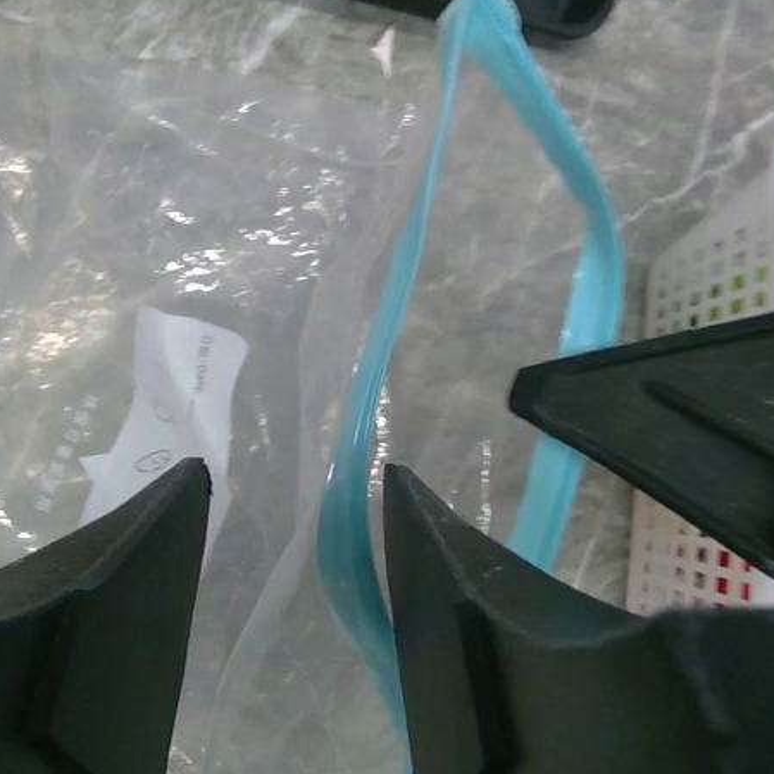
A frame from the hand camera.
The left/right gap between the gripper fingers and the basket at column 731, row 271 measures 0.178 m right.
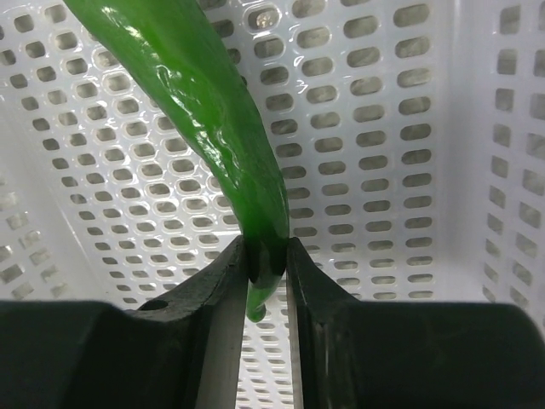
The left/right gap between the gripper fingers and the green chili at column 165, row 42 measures 0.026 m left.
